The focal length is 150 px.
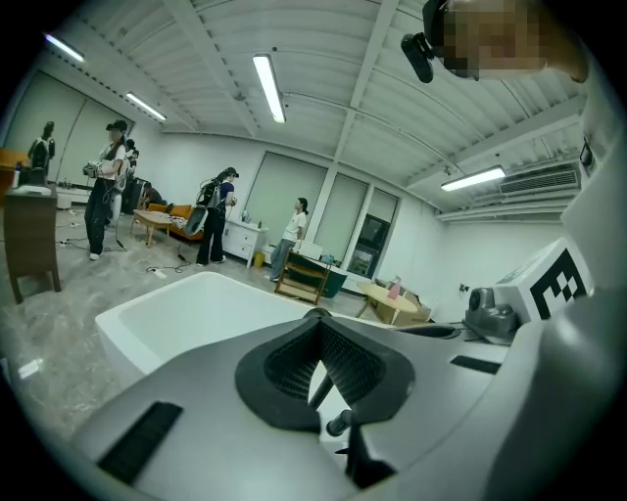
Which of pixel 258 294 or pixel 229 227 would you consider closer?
pixel 258 294

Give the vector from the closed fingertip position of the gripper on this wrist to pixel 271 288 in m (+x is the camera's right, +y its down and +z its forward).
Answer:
(-0.692, 0.553, 2.083)

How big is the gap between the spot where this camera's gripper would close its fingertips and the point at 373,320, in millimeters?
2570

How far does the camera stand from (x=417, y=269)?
320.6 centimetres

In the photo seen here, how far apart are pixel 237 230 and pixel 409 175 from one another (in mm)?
3585

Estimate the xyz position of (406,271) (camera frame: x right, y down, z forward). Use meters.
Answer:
(2.154, 0.539, 3.204)

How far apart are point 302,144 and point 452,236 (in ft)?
13.36

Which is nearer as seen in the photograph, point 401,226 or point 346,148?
point 346,148

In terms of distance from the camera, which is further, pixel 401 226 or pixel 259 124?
pixel 401 226

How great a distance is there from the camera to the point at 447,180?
6.775 feet

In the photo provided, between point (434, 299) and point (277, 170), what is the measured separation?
4.73 m

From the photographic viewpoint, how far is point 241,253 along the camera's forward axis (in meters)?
2.57

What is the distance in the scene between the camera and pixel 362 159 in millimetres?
2736

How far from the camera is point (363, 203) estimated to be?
3092 mm

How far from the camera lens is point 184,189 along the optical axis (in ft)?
9.24

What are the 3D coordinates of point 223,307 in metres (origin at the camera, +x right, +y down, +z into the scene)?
(-0.595, 0.380, 0.827)

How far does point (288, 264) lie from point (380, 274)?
7.189ft

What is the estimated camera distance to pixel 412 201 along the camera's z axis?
308.4 cm

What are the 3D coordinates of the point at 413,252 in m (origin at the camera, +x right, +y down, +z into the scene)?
(2.346, 0.092, 3.173)

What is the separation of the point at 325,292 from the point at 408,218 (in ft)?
8.34

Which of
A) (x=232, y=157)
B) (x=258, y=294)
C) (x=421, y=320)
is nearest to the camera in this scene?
(x=258, y=294)

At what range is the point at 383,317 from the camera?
2.32 m

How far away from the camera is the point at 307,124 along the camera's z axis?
2.16 m

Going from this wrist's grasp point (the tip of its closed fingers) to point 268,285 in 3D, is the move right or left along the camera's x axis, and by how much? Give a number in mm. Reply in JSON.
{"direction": "left", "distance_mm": 753}

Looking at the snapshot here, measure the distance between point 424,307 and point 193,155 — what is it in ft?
19.91

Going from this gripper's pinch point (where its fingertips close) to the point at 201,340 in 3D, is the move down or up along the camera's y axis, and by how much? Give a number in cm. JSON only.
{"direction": "down", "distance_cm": 48.2}

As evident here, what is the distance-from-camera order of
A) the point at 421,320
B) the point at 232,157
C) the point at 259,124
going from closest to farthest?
the point at 421,320 → the point at 259,124 → the point at 232,157
